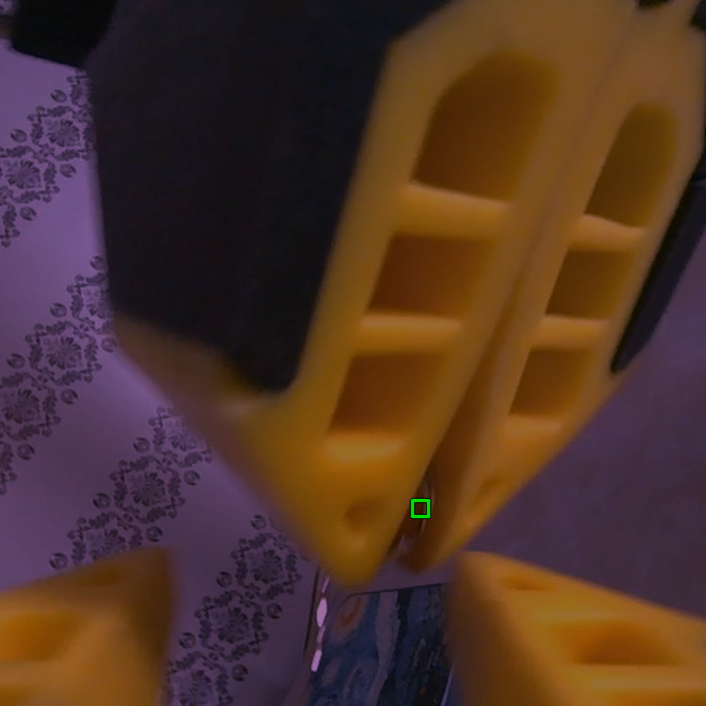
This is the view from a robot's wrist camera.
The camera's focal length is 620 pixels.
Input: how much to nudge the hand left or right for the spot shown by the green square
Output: Right by 12 mm
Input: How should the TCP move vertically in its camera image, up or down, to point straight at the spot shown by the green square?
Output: Up
